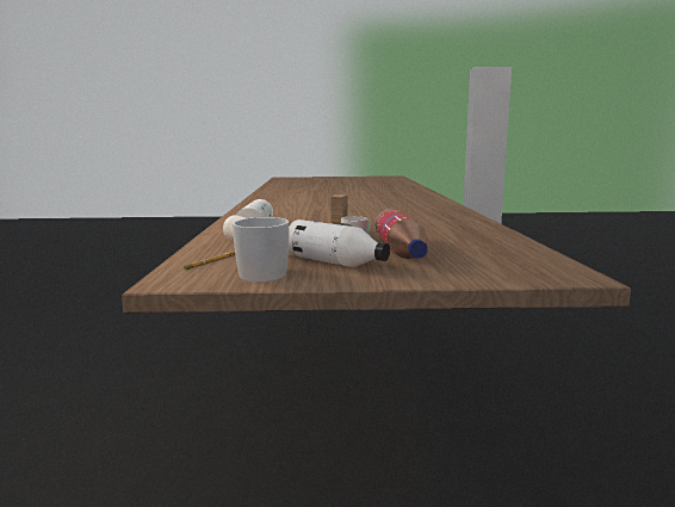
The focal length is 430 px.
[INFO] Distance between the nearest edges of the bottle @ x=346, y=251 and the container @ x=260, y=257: 4.0 centimetres
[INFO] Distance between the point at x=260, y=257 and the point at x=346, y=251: 14.1 centimetres
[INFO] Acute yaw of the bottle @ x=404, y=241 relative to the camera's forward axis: 5°
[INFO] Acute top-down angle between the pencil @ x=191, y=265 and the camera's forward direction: 35°
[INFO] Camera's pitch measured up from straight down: 75°
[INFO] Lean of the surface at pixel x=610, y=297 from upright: 0°
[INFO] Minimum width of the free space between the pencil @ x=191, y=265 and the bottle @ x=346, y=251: 9.9 centimetres
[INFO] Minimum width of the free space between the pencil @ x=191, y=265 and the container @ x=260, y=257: 8.1 centimetres
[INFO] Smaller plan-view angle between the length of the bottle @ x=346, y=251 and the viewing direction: 56°
